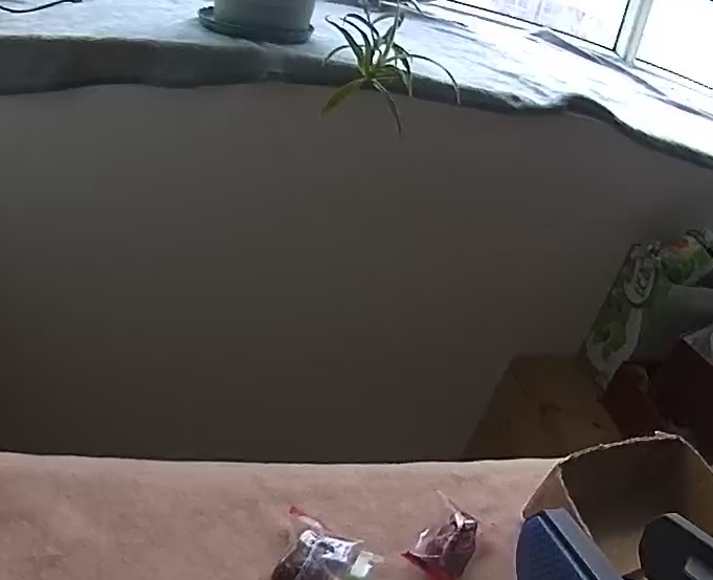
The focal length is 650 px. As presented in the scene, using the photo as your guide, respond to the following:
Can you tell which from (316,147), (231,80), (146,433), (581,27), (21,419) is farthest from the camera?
(581,27)

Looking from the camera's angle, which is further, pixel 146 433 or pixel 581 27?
pixel 581 27

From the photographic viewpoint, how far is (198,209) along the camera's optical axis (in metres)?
0.793

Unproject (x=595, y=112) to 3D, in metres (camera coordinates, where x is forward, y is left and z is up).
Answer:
(0.866, -0.351, 0.255)

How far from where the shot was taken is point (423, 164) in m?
0.841

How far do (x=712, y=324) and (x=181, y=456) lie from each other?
96.2 centimetres

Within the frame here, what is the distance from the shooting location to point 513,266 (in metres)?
0.990

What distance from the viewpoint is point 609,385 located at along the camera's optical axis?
1044mm

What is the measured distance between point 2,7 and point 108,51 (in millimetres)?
225

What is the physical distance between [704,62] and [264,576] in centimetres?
207.0

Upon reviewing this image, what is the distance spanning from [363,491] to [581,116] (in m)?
0.643

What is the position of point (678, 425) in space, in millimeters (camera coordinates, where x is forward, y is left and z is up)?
(935, -530, -206)

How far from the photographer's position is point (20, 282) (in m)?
0.778

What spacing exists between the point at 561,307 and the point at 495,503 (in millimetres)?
651

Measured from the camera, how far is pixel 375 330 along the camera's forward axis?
0.992m

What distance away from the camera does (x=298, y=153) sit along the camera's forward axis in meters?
0.784

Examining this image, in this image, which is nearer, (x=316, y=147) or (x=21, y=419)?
(x=316, y=147)

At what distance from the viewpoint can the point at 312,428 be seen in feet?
3.572

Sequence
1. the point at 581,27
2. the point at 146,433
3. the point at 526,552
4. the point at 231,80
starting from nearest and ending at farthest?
the point at 526,552
the point at 231,80
the point at 146,433
the point at 581,27

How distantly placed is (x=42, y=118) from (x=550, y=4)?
1.414m

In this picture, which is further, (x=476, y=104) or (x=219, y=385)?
(x=219, y=385)

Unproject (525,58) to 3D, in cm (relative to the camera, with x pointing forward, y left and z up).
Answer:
(112.6, -32.6, 43.0)

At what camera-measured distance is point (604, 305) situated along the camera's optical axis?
1.096 m
